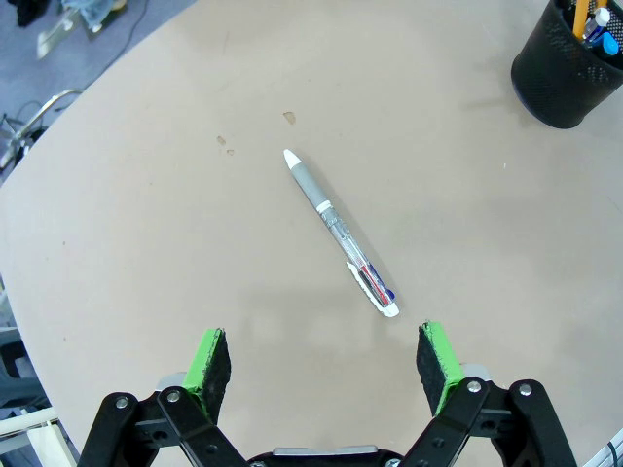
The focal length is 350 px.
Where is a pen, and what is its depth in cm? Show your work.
Position in the image: (341, 233)
Edges: (283, 153), (394, 315)
Apparent size = sqrt((394 - 283)**2 + (315 - 153)**2) = 196 px
Actual size ~ 13.9 cm
Depth = focal length * actual size / apparent size = 350 * 13.9 / 196 = 24.8 cm
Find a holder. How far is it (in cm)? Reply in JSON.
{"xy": [567, 66], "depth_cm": 16.5}
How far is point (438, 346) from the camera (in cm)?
12.3
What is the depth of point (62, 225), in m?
0.284
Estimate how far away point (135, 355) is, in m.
0.259
